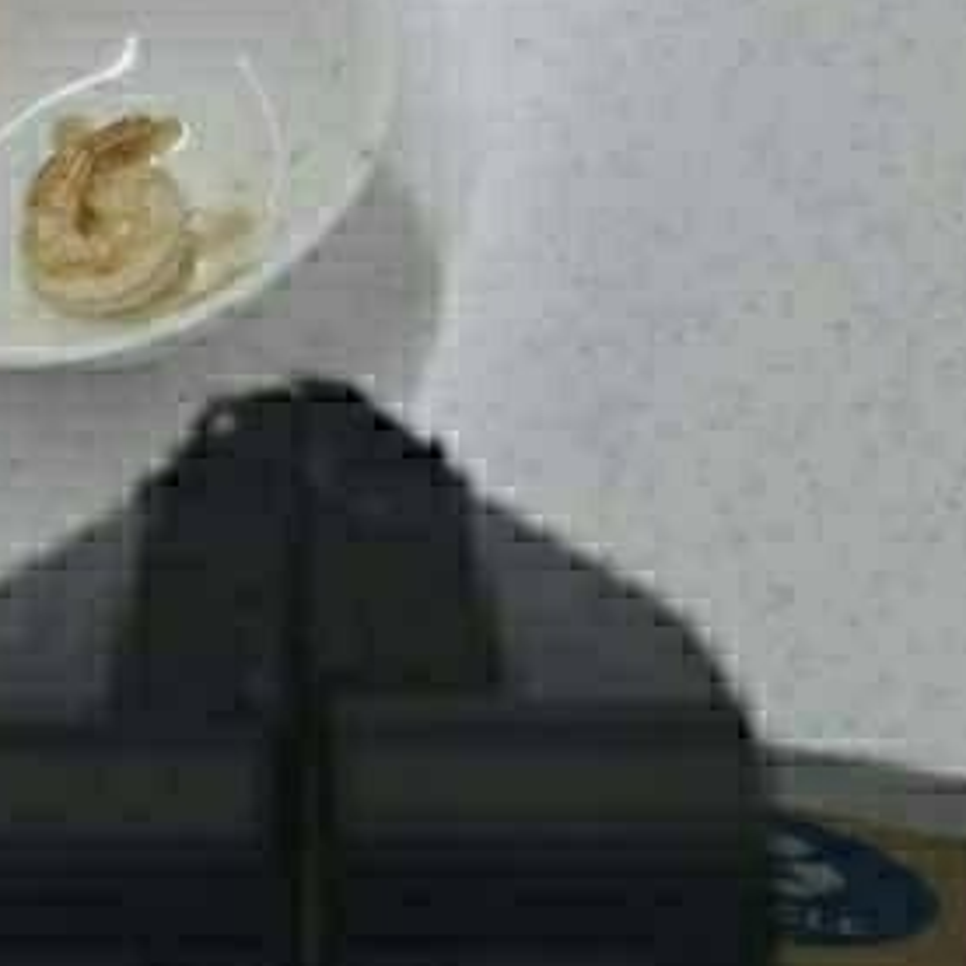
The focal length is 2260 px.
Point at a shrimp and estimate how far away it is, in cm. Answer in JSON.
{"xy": [106, 215], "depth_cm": 47.8}
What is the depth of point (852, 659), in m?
0.437
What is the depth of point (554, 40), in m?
0.517
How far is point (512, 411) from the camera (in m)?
0.471
